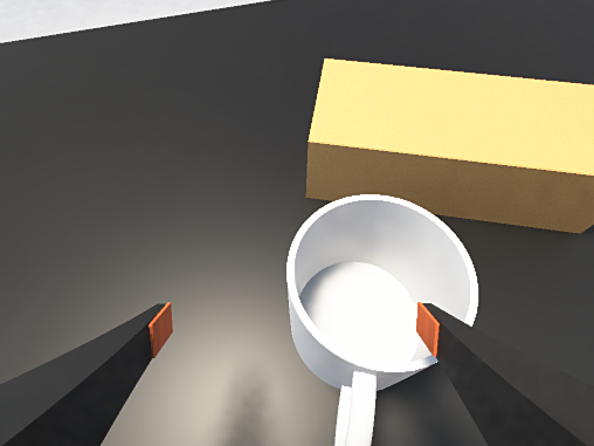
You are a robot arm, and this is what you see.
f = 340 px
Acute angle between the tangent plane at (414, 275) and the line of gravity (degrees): 1°
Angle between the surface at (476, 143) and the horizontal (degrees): 0°
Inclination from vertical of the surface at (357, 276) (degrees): 90°
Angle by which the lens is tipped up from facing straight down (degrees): 32°
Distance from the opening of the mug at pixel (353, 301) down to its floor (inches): 2.8 inches
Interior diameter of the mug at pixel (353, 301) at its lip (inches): 3.1 inches
